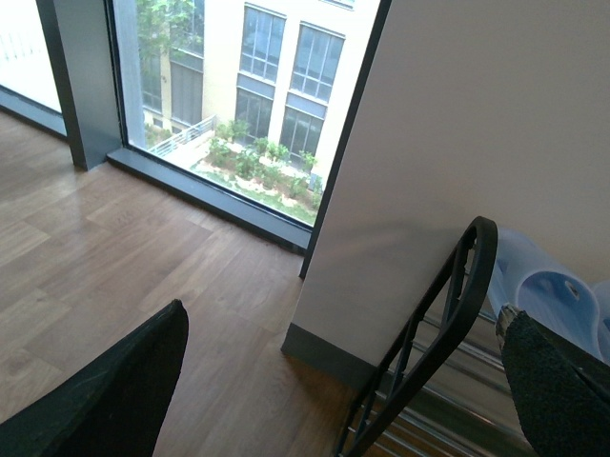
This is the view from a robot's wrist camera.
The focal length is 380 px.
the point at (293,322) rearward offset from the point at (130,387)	71 centimeters
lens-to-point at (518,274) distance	38 centimeters
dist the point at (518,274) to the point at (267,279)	71 centimeters
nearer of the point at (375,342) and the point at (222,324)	the point at (375,342)
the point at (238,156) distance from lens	115 centimeters
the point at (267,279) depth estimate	101 centimeters
